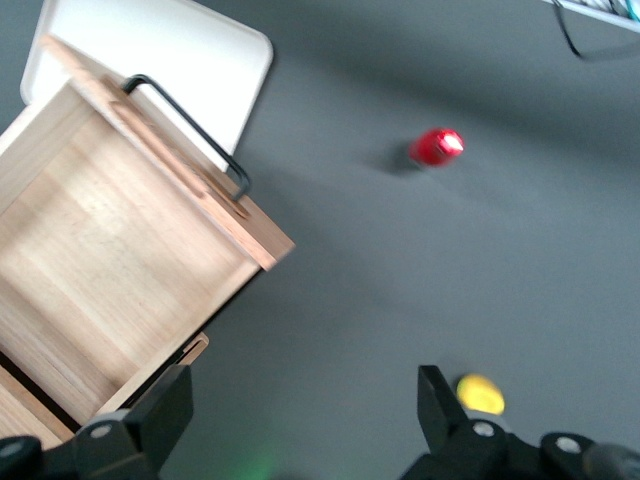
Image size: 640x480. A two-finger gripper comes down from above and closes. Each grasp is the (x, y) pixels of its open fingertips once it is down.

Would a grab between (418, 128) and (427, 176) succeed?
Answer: No

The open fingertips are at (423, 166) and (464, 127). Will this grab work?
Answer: Yes

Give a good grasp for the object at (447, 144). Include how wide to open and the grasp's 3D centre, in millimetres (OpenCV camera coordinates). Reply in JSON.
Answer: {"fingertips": [[433, 123], [447, 170]], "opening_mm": 63, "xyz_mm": [150, -122, 500]}

